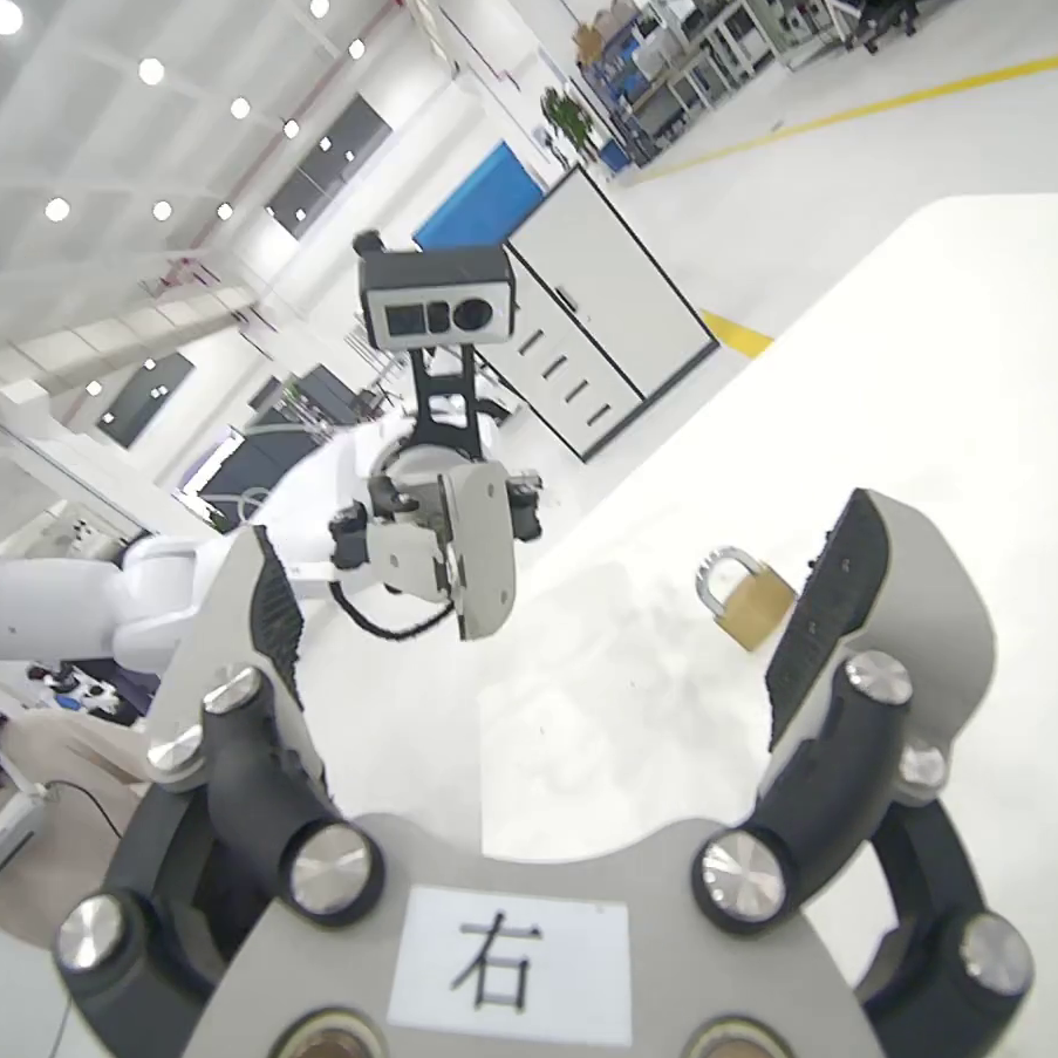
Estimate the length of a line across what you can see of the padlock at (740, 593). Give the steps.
Physical size ≈ 4.2 cm
Endpoints: (716, 621), (767, 564)
Size in the image = √((767 − 716)² + (621 − 564)²) = 76 px
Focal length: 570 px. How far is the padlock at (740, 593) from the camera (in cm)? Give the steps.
Depth = focal length × physical size / size in the image = 570 × 4.2 / 76 = 31.5 cm
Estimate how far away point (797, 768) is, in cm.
6.8
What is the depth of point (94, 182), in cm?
393.3
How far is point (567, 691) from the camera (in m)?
0.422
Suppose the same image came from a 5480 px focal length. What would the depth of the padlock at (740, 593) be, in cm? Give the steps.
Depth = focal length × physical size / size in the image = 5480 × 4.2 / 76 = 302.8 cm
